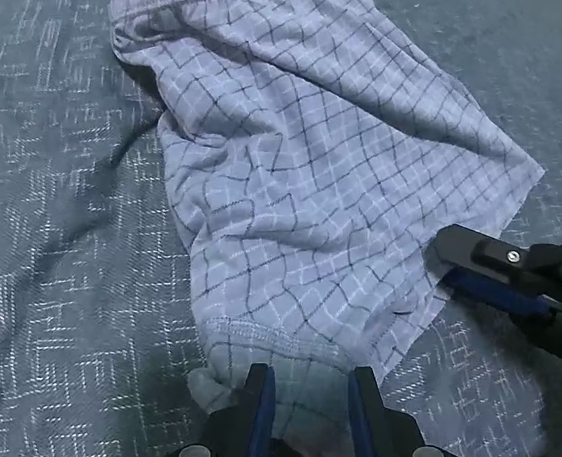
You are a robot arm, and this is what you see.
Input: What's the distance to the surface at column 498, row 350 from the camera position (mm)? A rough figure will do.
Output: roughly 191 millimeters
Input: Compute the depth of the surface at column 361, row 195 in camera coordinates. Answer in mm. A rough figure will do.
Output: roughly 200 millimeters
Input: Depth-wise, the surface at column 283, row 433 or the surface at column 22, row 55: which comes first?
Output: the surface at column 283, row 433
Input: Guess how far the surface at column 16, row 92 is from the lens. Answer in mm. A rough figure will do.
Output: roughly 173 millimeters
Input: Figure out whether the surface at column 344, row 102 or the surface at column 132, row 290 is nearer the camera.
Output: the surface at column 132, row 290
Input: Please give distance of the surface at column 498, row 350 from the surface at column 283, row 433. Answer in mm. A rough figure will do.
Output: roughly 128 millimeters
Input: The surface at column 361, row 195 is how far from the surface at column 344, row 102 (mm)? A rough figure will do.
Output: roughly 50 millimeters
